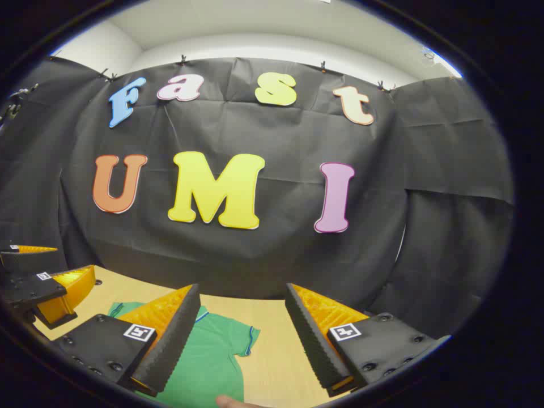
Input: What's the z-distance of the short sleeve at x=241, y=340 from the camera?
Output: approximately 39.8 centimetres
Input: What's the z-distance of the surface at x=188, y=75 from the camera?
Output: approximately 59.4 centimetres
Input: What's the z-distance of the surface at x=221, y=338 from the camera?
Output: approximately 39.4 centimetres
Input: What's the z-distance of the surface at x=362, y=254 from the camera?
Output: approximately 69.5 centimetres
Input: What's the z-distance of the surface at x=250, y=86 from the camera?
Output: approximately 64.2 centimetres
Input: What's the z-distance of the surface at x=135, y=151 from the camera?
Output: approximately 57.2 centimetres
